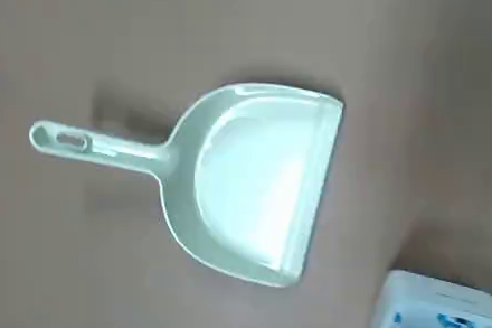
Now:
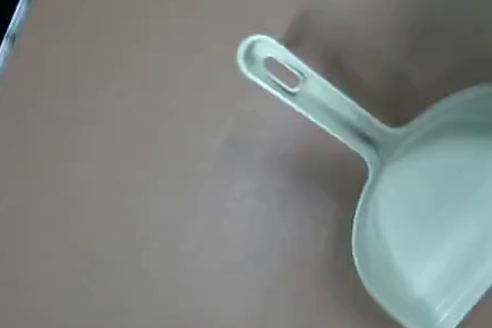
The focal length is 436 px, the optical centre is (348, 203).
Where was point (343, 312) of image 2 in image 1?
[214, 292]
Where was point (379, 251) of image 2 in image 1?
[218, 236]
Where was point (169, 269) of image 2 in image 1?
[81, 307]
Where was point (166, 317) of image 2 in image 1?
out of view
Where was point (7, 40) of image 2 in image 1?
out of view
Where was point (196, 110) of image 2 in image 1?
[53, 187]
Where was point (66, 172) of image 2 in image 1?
out of view
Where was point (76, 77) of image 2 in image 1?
out of view
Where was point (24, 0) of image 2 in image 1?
out of view
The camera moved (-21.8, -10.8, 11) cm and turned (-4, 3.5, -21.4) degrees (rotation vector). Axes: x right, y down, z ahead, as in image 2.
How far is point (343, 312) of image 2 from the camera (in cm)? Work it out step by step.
Match in image 1: (214, 292)
Lens distortion: small
With the camera's turn undone = (214, 292) rotated by (4, -3.5, 21.4) degrees = (168, 203)
Disparity in x = 168 - 343 = -175 px
Pixels from centre = 168 - 348 = -180 px
Depth = (focal length · move right - pixels from centre · move ahead) / disparity = (436 · (-21.8) - (-180) · 11) / (-175) = (-9504.8 - (-1980)) / (-175) = -7524.8 / (-175) = 43.0 cm
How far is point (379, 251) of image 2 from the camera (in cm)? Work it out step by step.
Match in image 1: (218, 236)
Lens distortion: small
With the camera's turn undone = (218, 236) rotated by (4, -3.5, 21.4) degrees = (191, 151)
Disparity in x = 191 - 379 = -188 px
Pixels from centre = 191 - 348 = -157 px
Depth = (focal length · move right - pixels from centre · move ahead) / disparity = (436 · (-21.8) - (-157) · 11) / (-188) = (-9504.8 - (-1727)) / (-188) = -7777.8 / (-188) = 41.4 cm
